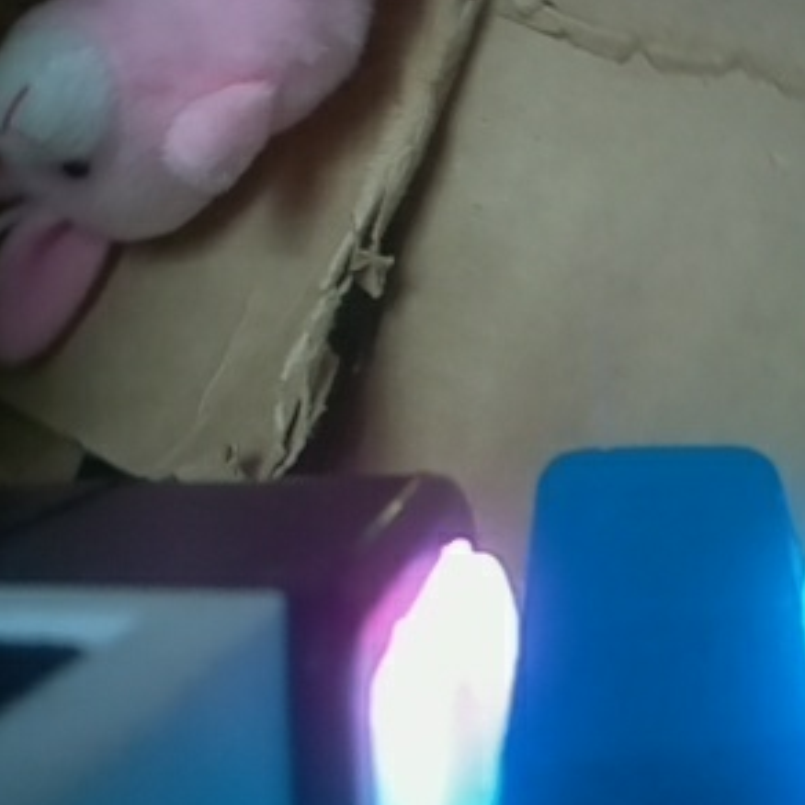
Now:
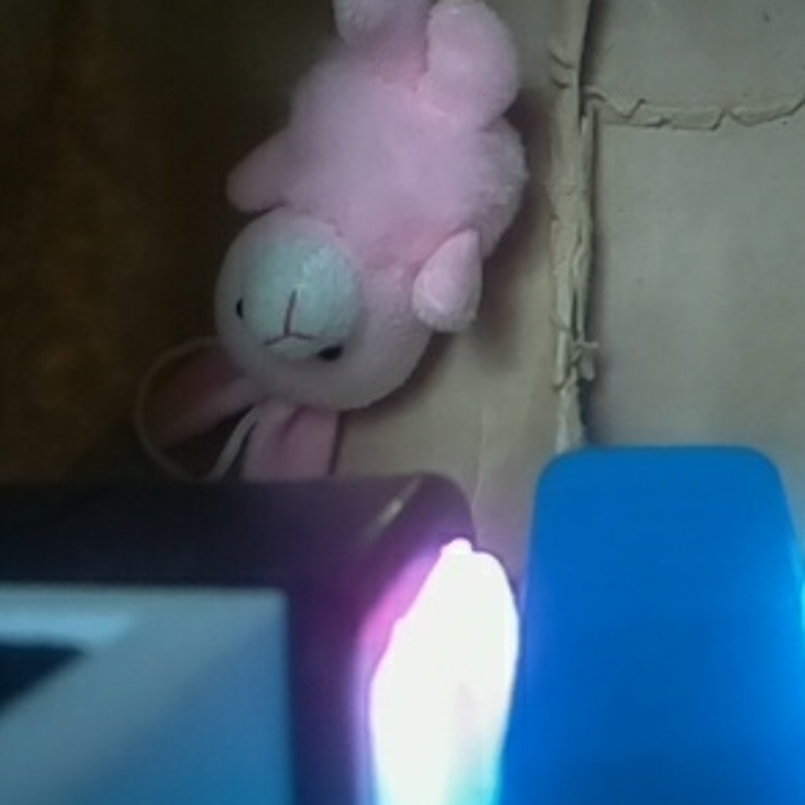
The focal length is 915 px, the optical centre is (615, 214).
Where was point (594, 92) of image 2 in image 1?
out of view
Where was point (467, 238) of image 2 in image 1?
[256, 90]
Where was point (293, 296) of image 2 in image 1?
[25, 89]
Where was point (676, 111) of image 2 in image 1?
[584, 27]
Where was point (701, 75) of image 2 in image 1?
out of view
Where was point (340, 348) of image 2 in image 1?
[85, 167]
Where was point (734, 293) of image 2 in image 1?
[579, 258]
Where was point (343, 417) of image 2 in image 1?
[115, 247]
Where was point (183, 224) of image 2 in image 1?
out of view
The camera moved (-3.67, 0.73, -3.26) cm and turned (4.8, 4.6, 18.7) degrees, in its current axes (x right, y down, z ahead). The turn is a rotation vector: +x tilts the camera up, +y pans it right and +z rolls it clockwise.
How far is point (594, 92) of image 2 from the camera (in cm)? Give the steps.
Same point in image 1: out of view, so can't triangulate
Depth by eye: about 18.4 cm
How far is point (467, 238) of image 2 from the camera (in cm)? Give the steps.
Same point in image 1: (256, 90)
Lens distortion: small
Without the rotation = (256, 90) rotated by (-4.8, -4.6, -18.7) degrees = (161, 301)
Parallax in x = 161 - 467 = -306 px
Pixels from centre = 161 - 615 = -454 px
Depth = (focal length * move right - pixels from centre * move ahead) / parallax = (915 * (-3.67) - (-454) * (-3.26)) / (-306) = (-3358.05 - 1480.04) / (-306) = -4838.09 / (-306) = 15.8 cm
